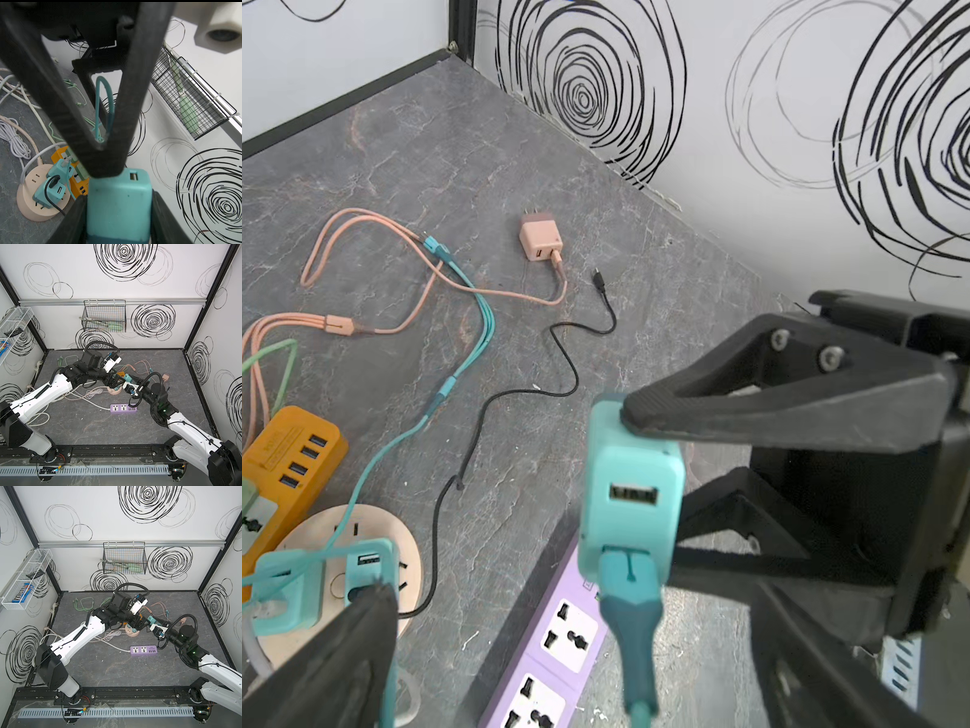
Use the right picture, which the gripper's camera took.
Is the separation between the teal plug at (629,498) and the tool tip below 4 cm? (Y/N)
Y
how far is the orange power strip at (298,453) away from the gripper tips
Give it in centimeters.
28.8 cm
